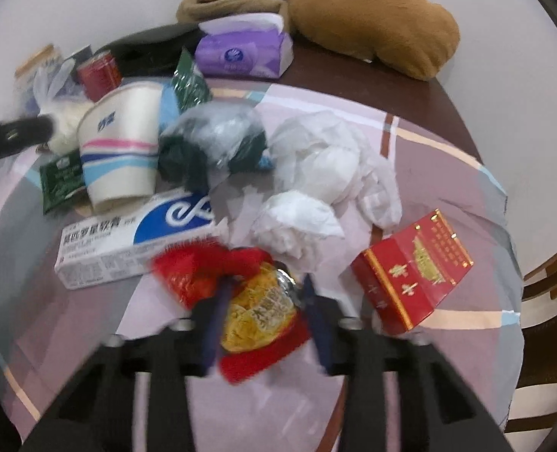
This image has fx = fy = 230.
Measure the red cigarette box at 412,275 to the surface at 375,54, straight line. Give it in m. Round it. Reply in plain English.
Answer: From the red cigarette box at 412,275 to the surface at 375,54 it is 0.48 m.
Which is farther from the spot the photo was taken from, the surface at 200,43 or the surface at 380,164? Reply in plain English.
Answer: Checking the surface at 200,43 against the surface at 380,164, the farther from the camera turns out to be the surface at 200,43.
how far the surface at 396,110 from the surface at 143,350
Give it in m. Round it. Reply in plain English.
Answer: Between the surface at 396,110 and the surface at 143,350, the distance is 0.36 m.
